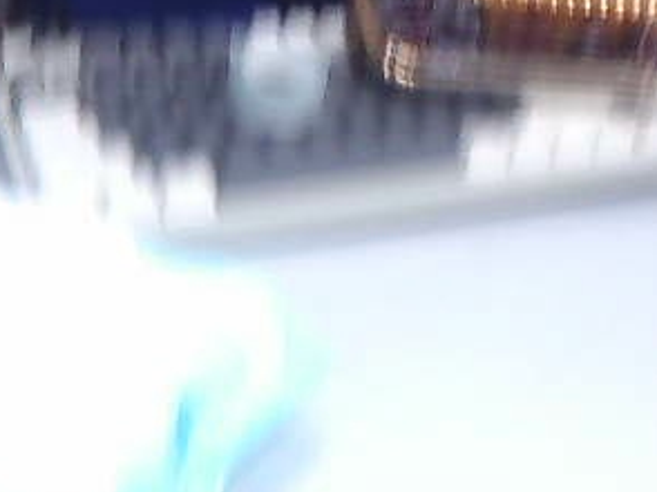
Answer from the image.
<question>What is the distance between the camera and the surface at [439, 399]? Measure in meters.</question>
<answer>It's roughly 0.371 meters from the lens.</answer>
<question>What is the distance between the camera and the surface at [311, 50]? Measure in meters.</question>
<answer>It's roughly 0.480 meters from the lens.</answer>
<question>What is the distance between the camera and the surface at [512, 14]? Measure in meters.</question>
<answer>It's roughly 0.533 meters from the lens.</answer>
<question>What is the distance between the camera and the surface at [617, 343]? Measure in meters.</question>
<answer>It's roughly 0.414 meters from the lens.</answer>
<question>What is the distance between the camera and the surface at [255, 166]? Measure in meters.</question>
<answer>It's roughly 0.434 meters from the lens.</answer>
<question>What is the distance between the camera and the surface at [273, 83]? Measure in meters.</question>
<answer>It's roughly 0.460 meters from the lens.</answer>
